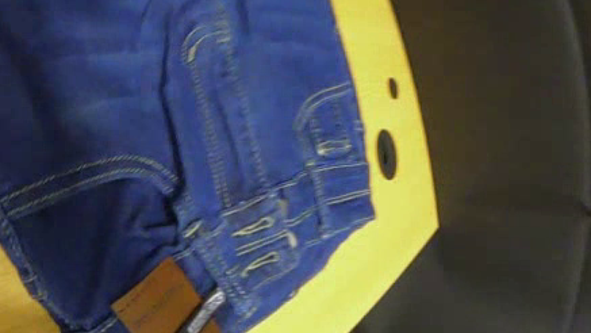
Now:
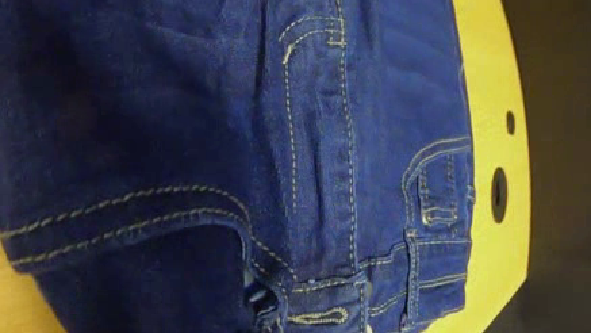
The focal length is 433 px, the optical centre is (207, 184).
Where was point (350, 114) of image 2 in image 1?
[242, 86]
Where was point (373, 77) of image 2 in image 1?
[257, 57]
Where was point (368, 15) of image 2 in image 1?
[246, 13]
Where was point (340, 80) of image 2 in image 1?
[229, 65]
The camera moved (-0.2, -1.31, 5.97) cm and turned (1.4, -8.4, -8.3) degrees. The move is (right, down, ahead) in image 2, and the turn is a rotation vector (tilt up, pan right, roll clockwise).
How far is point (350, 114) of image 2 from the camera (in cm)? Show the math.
Match in image 1: (242, 86)
Lens distortion: too large to triangulate
Estimated depth ~ 18.5 cm
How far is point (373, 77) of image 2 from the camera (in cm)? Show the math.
Match in image 1: (257, 57)
Lens distortion: too large to triangulate
Estimated depth ~ 20.1 cm
